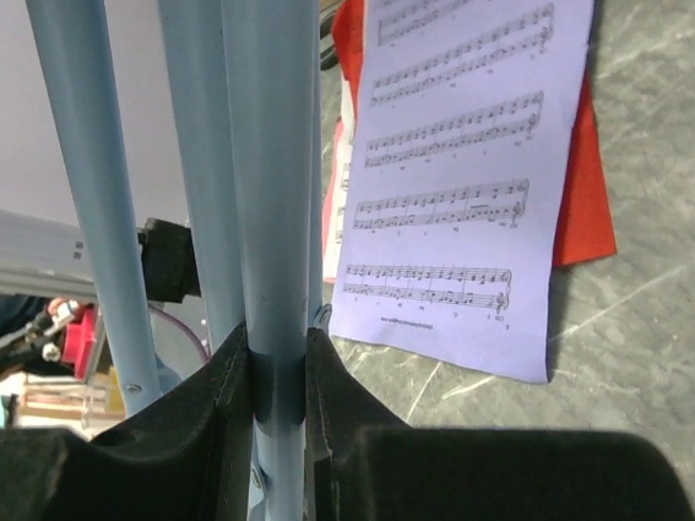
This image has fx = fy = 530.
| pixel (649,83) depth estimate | 265 millimetres |
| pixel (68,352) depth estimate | 1470 millimetres |
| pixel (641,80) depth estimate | 269 millimetres |
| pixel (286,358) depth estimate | 119 millimetres |
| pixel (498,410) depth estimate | 302 millimetres |
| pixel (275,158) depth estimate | 93 millimetres |
